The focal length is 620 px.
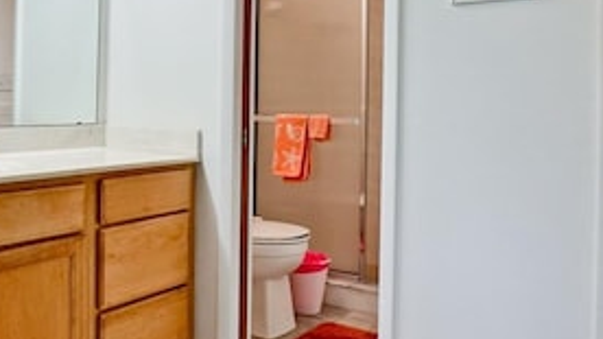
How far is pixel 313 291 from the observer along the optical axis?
10.6ft

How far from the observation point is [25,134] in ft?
8.06

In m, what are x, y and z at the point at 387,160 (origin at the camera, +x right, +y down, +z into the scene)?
(0.28, -0.03, 1.97)

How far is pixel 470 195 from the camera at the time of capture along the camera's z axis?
184 centimetres

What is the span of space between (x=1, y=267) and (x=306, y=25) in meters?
2.18

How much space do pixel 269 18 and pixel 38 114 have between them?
5.17ft

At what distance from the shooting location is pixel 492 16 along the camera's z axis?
1737mm

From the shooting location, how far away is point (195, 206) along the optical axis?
2.47m

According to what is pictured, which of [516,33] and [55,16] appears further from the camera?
[55,16]

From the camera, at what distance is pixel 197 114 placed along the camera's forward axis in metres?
2.42

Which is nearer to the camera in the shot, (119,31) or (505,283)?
(505,283)

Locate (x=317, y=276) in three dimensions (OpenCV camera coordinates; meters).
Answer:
(0.09, 0.52, 3.21)

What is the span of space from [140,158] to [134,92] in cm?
39

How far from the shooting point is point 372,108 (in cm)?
332

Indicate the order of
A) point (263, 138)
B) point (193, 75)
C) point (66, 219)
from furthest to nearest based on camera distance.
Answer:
point (263, 138), point (193, 75), point (66, 219)

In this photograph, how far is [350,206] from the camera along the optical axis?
11.4 feet

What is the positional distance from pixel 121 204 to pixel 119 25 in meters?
0.84

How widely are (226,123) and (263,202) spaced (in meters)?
1.51

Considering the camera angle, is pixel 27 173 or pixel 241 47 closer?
pixel 27 173

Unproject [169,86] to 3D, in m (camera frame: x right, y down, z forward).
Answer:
(-0.52, -0.34, 2.48)

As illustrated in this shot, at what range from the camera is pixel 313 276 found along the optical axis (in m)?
3.20

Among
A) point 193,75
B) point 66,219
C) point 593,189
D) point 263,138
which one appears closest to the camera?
point 593,189

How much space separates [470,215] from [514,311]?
11.4 inches
